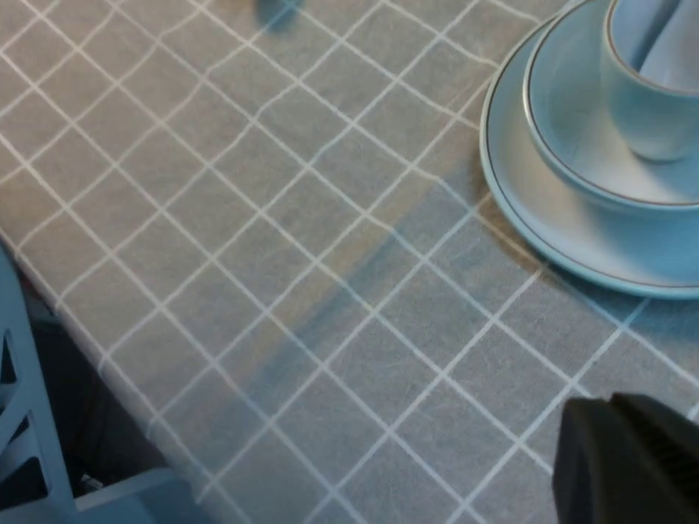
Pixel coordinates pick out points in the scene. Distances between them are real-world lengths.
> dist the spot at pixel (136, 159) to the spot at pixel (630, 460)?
roughly 0.382m
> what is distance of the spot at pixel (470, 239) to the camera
roughly 0.358m
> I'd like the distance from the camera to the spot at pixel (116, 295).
roughly 0.387m
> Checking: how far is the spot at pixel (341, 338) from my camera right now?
roughly 0.351m
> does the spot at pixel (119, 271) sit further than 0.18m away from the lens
yes
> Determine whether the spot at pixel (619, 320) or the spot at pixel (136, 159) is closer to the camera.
the spot at pixel (619, 320)
